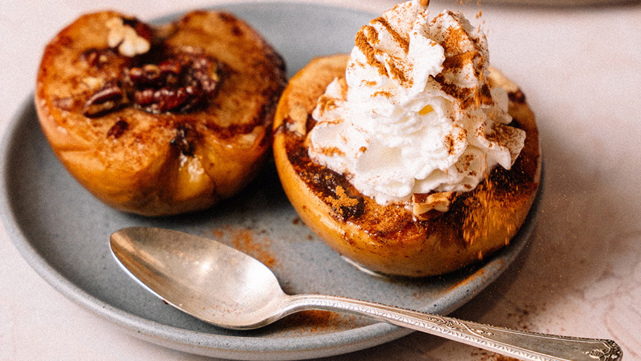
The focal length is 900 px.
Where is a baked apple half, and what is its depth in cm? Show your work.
Location: (397, 222)
Opposite edges: (275, 158), (520, 226)
Apparent span = sqrt((520 - 275)**2 + (226 - 158)**2) = 254 px
Physical span ~ 7.3 cm
Depth = focal length * physical span / apparent span = 900 * 7.3 / 254 = 25.9 cm
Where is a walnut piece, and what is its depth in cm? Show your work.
Location: (431, 204)
Opposite edges: (411, 210), (456, 196)
Apparent span = sqrt((456 - 411)**2 + (210 - 196)**2) = 47 px
Physical span ~ 1.3 cm
Depth = focal length * physical span / apparent span = 900 * 1.3 / 47 = 24.9 cm
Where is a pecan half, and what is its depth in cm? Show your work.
Location: (104, 100)
Opposite edges: (84, 114), (121, 88)
Apparent span = sqrt((121 - 84)**2 + (114 - 88)**2) = 45 px
Physical span ~ 1.4 cm
Depth = focal length * physical span / apparent span = 900 * 1.4 / 45 = 28.0 cm
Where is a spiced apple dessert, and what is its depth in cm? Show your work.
Location: (160, 107)
Opposite edges: (35, 103), (274, 111)
Apparent span = sqrt((274 - 35)**2 + (111 - 103)**2) = 239 px
Physical span ~ 7.6 cm
Depth = focal length * physical span / apparent span = 900 * 7.6 / 239 = 28.6 cm
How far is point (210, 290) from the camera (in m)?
0.265
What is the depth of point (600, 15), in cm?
38.0
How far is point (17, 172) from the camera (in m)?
0.301
